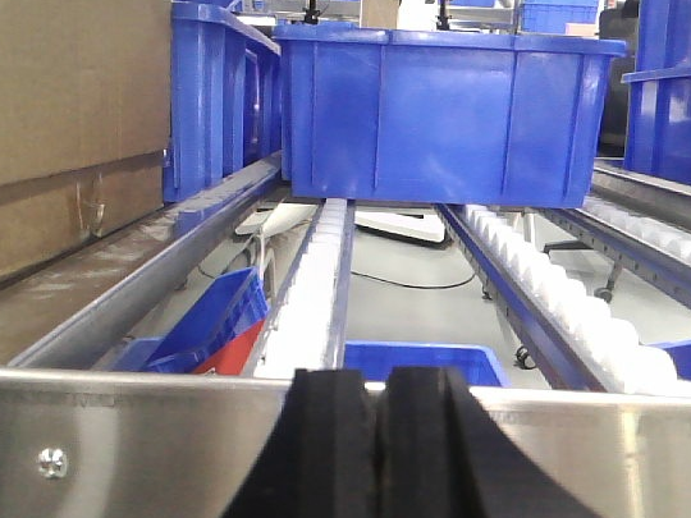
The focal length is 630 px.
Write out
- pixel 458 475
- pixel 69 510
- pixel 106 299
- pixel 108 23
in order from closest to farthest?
1. pixel 458 475
2. pixel 69 510
3. pixel 106 299
4. pixel 108 23

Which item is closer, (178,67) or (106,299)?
(106,299)

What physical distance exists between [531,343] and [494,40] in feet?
1.187

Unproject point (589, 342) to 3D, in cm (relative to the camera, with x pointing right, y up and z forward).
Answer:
(12.3, -4.2, 31.7)

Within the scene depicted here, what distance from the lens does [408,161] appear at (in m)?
0.670

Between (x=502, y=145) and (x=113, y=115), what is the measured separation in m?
0.405

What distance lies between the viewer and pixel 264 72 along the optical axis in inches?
35.97

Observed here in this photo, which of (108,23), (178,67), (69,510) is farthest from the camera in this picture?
(178,67)

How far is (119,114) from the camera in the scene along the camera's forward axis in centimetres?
41.7

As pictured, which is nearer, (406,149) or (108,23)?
(108,23)

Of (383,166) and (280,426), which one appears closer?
(280,426)

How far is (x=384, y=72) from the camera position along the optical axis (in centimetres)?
63.5

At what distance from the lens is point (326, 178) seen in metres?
0.685

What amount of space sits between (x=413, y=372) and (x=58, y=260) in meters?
0.301

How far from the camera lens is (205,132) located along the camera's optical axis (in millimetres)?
612

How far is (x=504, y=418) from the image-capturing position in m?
0.191

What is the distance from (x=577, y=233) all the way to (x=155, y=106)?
18.42 inches

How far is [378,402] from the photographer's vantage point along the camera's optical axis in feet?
0.334

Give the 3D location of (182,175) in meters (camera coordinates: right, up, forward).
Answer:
(-0.152, 0.078, 0.593)

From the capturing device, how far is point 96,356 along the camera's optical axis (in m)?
0.289

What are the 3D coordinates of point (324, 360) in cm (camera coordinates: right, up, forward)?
(-0.9, -4.3, 27.3)

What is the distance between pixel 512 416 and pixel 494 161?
20.26 inches

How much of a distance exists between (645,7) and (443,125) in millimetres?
476
